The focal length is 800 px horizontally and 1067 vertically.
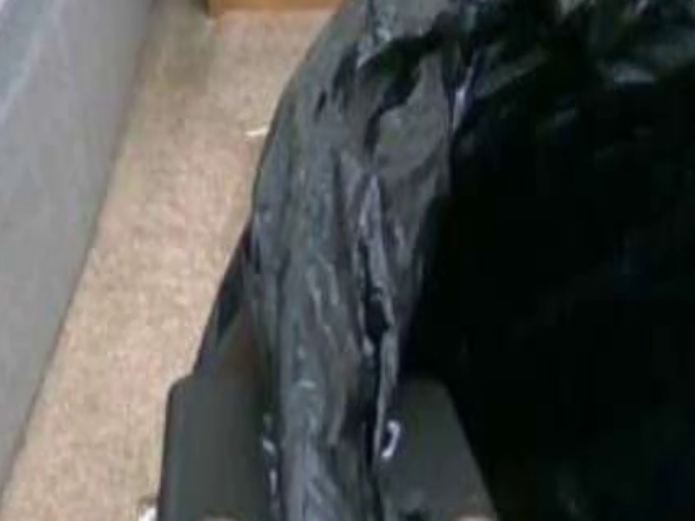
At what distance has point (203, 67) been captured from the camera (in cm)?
89.5

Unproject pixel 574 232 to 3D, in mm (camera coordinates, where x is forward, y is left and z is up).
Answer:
(184, -49, 4)

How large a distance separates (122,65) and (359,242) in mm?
743

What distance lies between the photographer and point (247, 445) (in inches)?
4.33

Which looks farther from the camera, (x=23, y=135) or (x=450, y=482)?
(x=23, y=135)

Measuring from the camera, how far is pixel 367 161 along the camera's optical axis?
4.87 inches

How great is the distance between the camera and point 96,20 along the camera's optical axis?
0.709 meters

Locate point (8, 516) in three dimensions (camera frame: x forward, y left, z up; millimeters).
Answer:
(531, 243, -138)

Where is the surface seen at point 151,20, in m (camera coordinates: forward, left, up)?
(0.965, 0.240, 0.220)

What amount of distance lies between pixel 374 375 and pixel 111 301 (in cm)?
59.6

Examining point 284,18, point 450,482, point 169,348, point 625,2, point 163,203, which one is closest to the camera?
point 450,482

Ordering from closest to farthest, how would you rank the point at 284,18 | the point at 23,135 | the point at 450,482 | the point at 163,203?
the point at 450,482 → the point at 23,135 → the point at 163,203 → the point at 284,18

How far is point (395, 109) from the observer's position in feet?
0.426

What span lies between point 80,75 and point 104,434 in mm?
243

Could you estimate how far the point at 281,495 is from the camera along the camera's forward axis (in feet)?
0.332

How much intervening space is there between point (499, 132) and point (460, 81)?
21 mm

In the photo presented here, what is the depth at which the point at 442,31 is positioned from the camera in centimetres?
13.7

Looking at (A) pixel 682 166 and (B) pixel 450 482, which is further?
(A) pixel 682 166

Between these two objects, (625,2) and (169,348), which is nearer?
(625,2)

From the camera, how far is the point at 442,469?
0.360 ft

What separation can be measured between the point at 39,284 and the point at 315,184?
1.727ft

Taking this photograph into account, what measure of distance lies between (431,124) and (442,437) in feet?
0.126

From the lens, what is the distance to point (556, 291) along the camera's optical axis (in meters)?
0.193
